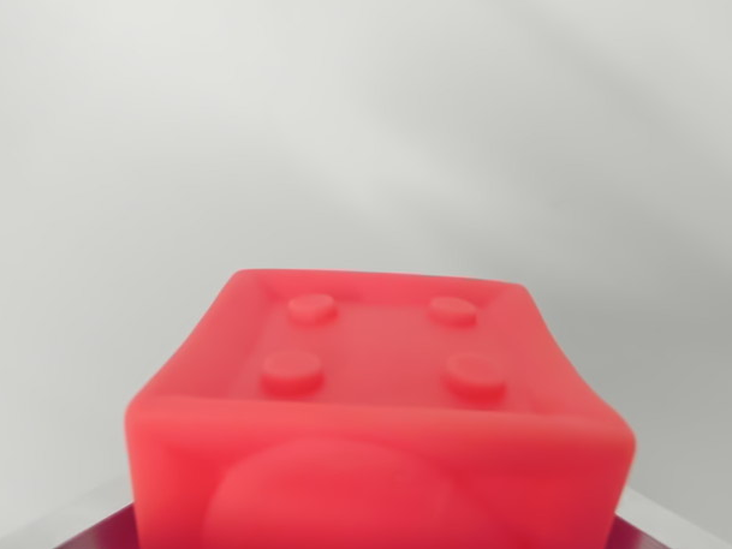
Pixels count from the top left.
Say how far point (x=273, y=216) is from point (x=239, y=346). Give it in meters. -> around 0.175 m
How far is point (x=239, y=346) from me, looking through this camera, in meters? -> around 0.082 m
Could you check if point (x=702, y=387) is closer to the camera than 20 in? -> yes
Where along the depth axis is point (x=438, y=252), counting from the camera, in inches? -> around 10.1 in
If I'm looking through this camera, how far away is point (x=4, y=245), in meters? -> around 0.256 m
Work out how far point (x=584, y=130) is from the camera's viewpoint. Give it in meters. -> around 0.242 m
